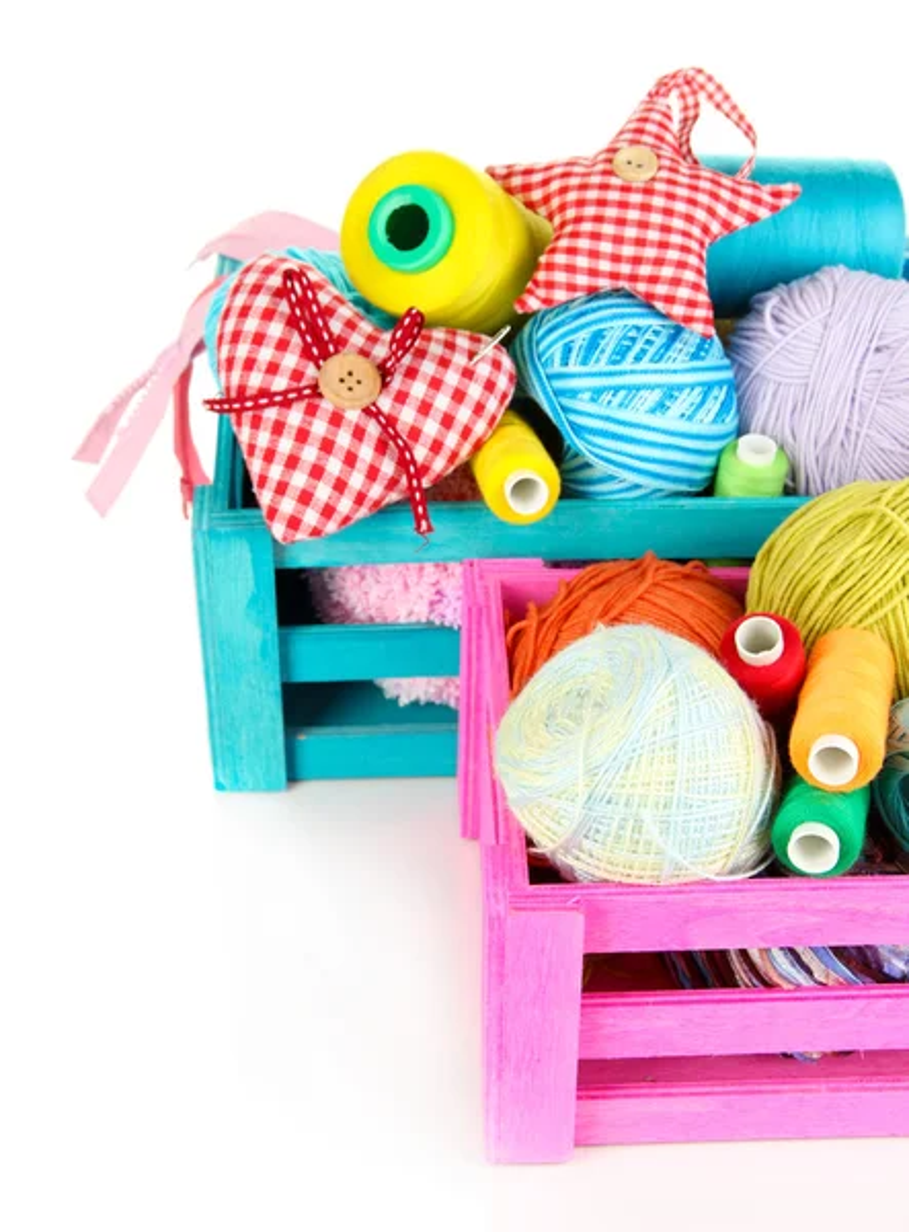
Question: What is the distance between pixel 323,343 and the ball of yarn at 639,762, measured point to point (cm)?
Answer: 19.5

Question: distance camera the pink fluffy yarn at 401,600
Report lengths in cm.
Answer: 84.8

Question: what is distance of the ball of yarn at 639,762 to the camera
Report lengths in cm.
Answer: 66.9

Question: depth from camera for the pink ribbon at 179,370
Report lengths in cm.
Answer: 90.5

Question: How distant is the turquoise wooden crate at 333,670 from the red gingham star ornament at 641,208 (cm)?
Answer: 18.8

Question: Estimate the camera's range to the red twine bow at 321,356. Report lengths in cm.
Answer: 78.6

